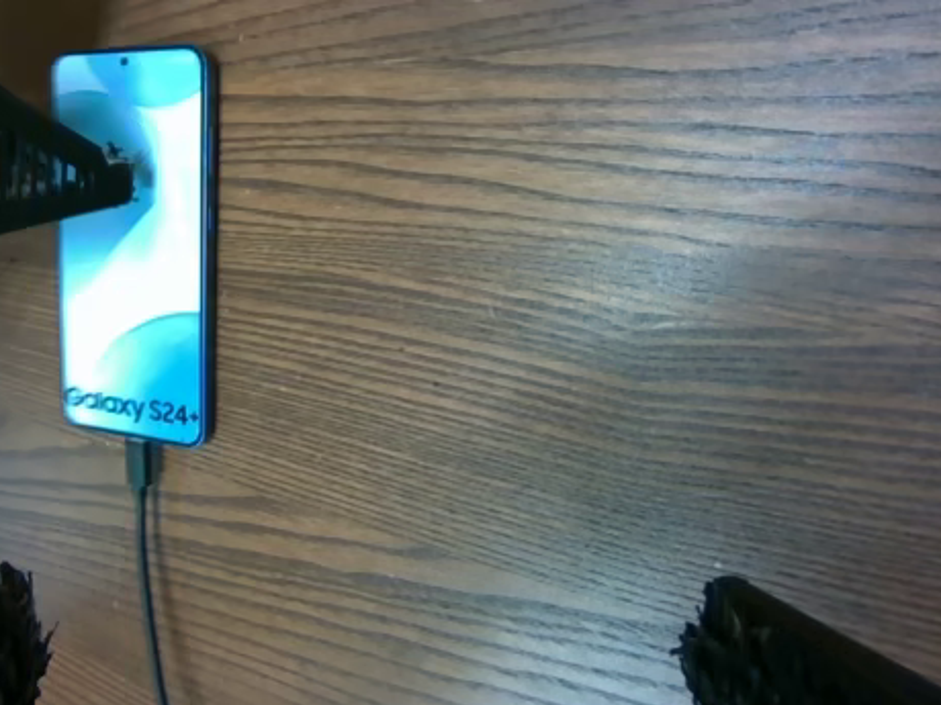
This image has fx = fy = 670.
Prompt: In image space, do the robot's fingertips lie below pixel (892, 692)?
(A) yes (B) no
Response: B

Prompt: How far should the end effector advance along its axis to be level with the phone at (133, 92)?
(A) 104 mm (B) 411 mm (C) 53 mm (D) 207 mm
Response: D

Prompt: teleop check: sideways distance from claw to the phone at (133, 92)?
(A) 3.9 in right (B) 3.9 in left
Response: B

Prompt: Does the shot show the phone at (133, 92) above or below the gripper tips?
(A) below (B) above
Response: B

